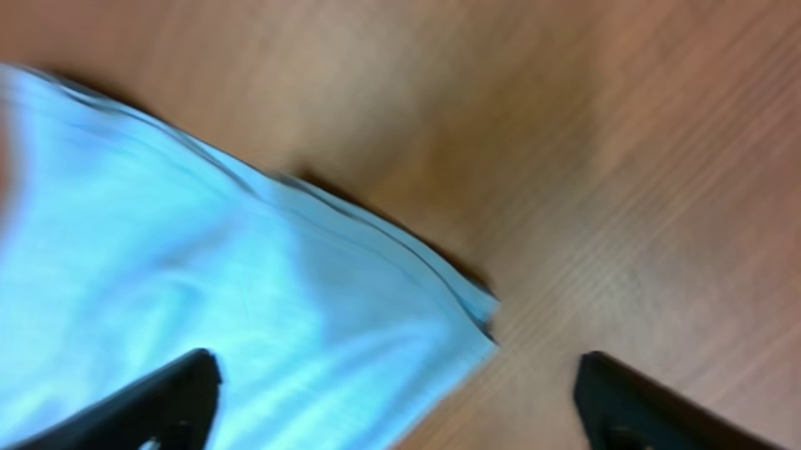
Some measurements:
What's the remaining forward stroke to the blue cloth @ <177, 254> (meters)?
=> about 0.086m
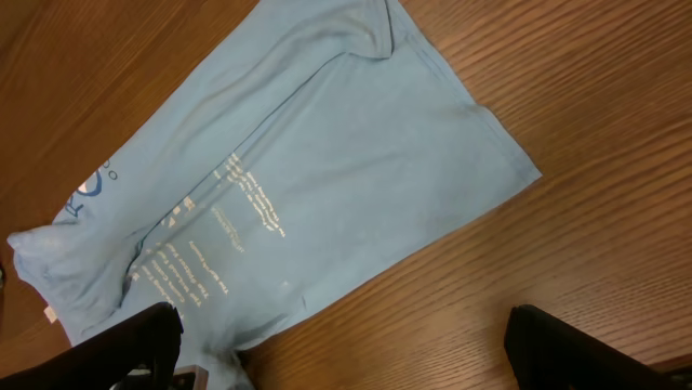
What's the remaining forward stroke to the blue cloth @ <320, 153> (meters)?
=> about 0.303m
